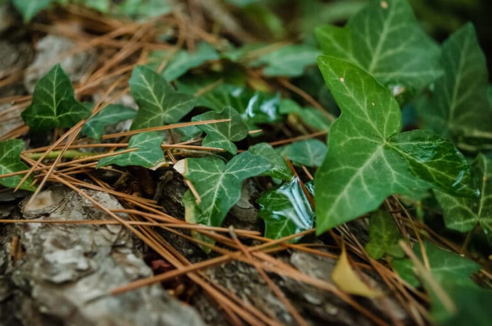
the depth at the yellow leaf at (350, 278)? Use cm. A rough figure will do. Around 15 cm.
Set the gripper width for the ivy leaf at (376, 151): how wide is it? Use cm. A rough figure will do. It's about 7 cm across.
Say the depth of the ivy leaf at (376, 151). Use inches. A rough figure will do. Its depth is about 7 in.
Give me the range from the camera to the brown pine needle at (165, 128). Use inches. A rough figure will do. Somewhere near 8 in.
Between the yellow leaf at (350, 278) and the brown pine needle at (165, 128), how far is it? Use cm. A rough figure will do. approx 11 cm
